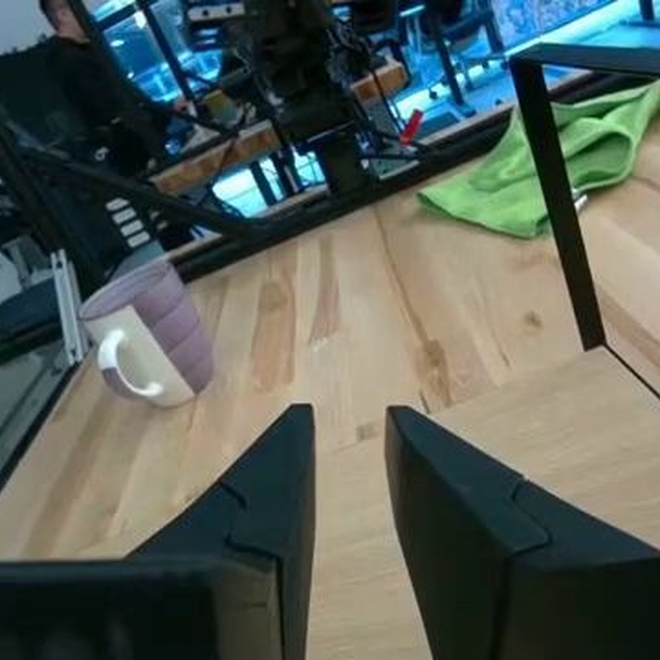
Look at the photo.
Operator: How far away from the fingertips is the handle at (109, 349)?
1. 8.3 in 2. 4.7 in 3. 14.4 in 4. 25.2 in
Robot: 3
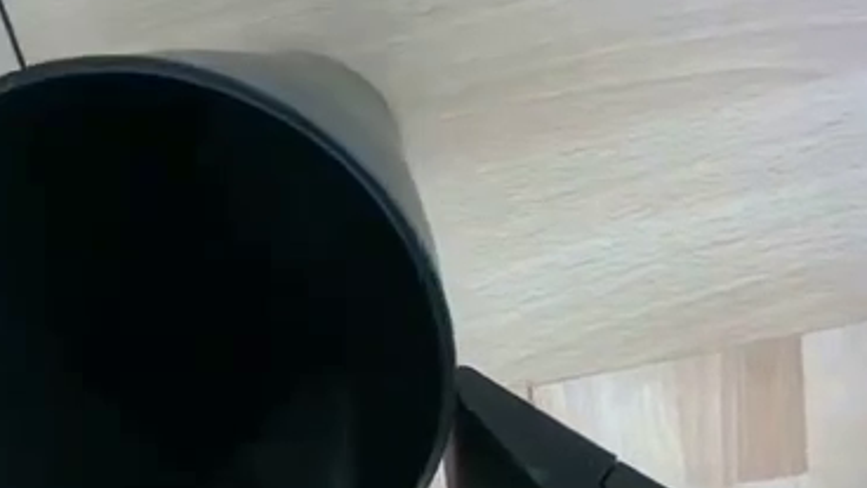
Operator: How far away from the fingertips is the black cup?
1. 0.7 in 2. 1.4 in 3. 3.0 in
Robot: 3
